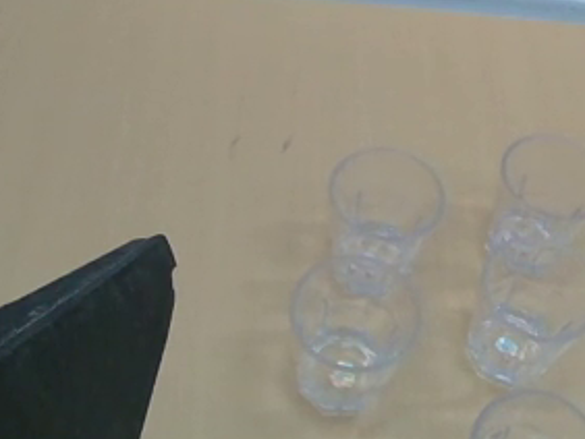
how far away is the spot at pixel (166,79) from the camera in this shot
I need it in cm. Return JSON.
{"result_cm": 56.6}

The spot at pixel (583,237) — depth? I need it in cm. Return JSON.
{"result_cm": 51.1}

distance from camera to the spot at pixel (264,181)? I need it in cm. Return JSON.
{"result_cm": 51.9}

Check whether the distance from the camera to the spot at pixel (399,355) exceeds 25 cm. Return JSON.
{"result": true}

